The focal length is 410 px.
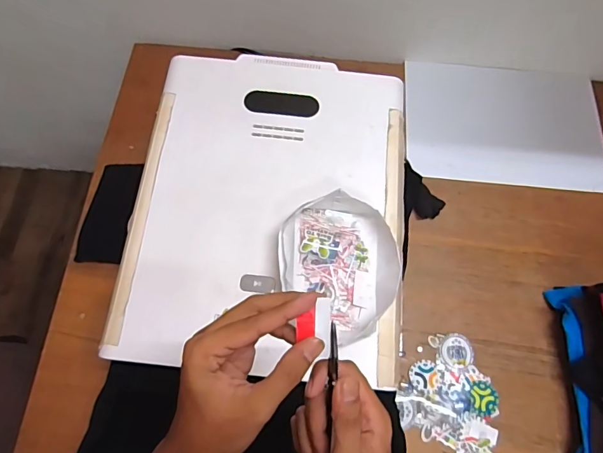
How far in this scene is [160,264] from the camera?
1.922 ft

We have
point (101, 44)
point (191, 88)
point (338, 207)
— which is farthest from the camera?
point (101, 44)

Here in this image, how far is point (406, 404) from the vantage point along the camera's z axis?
685 millimetres

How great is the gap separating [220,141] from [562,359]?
67.6 cm

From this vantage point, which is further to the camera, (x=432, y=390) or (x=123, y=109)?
(x=123, y=109)

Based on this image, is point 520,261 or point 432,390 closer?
point 432,390

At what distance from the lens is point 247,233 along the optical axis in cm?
60.4

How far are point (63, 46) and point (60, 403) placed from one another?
145.0cm

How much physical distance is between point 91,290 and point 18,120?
1.309 metres

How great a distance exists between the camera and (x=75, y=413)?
0.655 m

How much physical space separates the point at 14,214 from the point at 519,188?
5.807 ft

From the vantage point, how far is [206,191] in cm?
62.7

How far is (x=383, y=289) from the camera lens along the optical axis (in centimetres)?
58.0

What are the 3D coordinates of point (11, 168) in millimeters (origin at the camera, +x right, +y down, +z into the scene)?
(-1248, -250, 1731)

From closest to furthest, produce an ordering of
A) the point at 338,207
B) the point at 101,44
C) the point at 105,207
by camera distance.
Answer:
the point at 338,207, the point at 105,207, the point at 101,44

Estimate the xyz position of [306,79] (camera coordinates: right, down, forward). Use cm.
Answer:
(0.8, -24.8, 70.3)

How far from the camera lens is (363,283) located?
586mm

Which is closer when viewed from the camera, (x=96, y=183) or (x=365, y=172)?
(x=365, y=172)

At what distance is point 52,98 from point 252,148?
1428 millimetres

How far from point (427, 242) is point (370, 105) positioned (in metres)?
0.284

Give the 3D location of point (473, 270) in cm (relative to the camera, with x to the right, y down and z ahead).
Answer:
(32.3, 8.3, 79.0)

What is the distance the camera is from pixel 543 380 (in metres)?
0.715

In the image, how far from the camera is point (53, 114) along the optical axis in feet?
5.528
